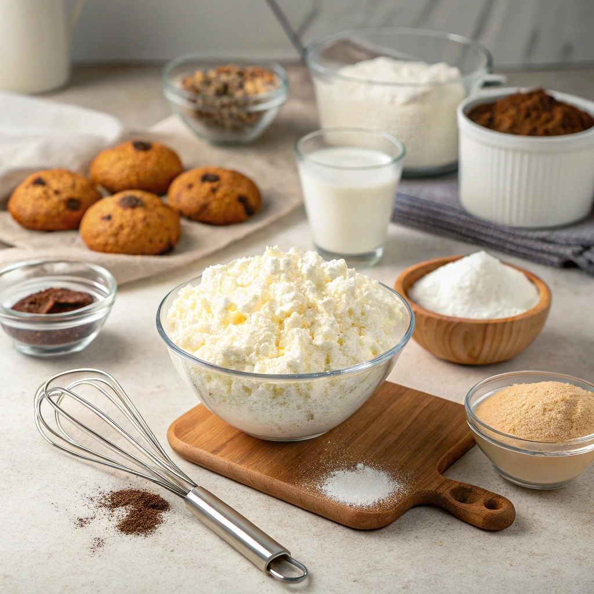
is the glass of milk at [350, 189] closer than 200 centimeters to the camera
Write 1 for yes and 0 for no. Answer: 1
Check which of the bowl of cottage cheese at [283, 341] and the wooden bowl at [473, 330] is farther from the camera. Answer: the wooden bowl
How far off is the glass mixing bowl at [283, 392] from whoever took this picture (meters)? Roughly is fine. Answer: approx. 0.73 meters
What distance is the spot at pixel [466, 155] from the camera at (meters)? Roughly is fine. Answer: approx. 1.07 meters
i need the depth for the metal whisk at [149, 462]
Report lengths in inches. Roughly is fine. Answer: approx. 31 inches
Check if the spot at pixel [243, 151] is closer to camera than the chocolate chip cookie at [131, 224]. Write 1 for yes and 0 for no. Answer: 0
